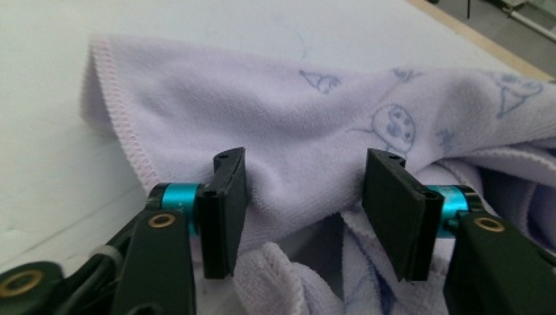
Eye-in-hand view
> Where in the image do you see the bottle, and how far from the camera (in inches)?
not in view
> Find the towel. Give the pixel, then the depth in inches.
(295, 118), 4.6 in
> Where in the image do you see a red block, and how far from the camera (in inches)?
not in frame
